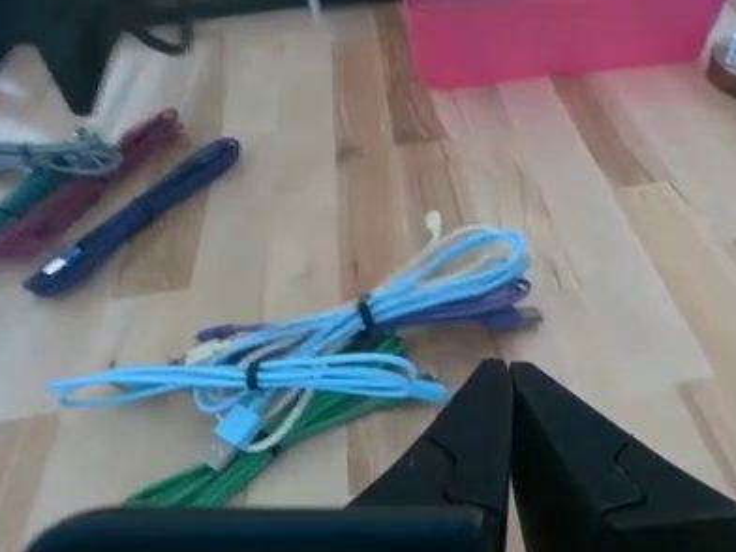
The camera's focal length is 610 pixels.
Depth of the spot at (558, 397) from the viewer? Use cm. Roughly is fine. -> 9 cm
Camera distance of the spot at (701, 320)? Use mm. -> 287 mm
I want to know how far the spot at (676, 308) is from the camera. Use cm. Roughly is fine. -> 29 cm
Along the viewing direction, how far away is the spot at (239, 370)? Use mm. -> 271 mm
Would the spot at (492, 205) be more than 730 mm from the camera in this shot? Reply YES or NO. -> NO
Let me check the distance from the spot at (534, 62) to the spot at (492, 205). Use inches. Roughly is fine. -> 6 in
